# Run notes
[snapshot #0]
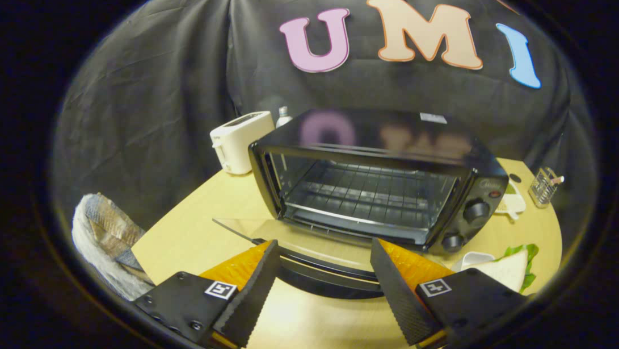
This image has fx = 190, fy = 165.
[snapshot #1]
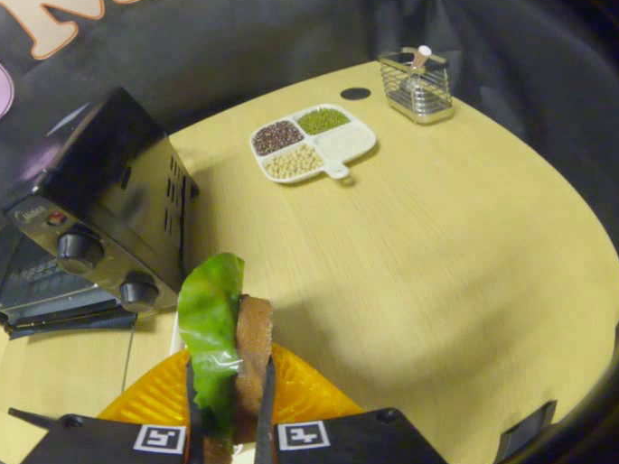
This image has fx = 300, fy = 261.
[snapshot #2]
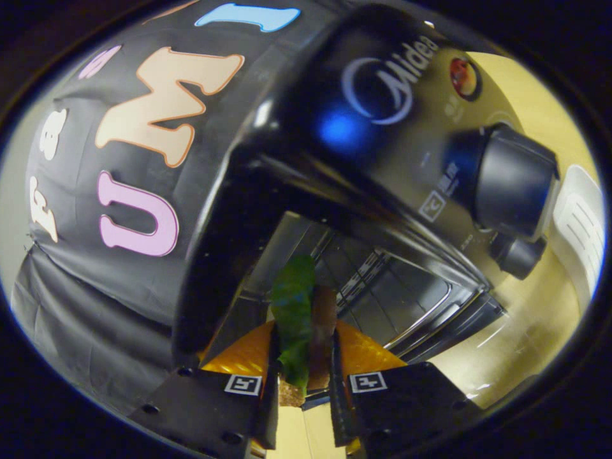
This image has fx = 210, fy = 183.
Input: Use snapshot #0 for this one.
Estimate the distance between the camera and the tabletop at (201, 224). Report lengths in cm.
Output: 38.0 centimeters
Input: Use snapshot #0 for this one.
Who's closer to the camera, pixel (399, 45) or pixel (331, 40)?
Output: pixel (399, 45)
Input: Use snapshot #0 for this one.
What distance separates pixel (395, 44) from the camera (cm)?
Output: 39.5 centimeters
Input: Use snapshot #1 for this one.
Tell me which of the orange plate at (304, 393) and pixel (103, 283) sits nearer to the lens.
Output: the orange plate at (304, 393)
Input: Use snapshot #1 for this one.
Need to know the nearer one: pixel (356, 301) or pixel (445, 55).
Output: pixel (356, 301)
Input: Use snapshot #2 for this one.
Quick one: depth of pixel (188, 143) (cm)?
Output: 39.8 centimeters
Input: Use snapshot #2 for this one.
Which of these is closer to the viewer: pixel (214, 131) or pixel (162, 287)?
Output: pixel (214, 131)
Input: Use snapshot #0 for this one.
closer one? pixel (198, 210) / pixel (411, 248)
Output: pixel (411, 248)
